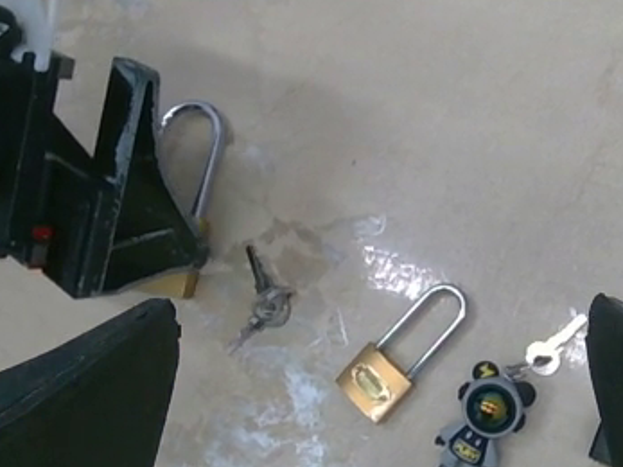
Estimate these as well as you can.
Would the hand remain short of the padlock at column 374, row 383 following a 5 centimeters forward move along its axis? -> Yes
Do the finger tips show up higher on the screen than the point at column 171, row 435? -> Yes.
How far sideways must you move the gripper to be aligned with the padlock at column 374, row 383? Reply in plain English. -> For the fingers to line up with the padlock at column 374, row 383, the hand should shift 0.4 centimeters left.
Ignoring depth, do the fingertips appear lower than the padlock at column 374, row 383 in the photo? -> No.
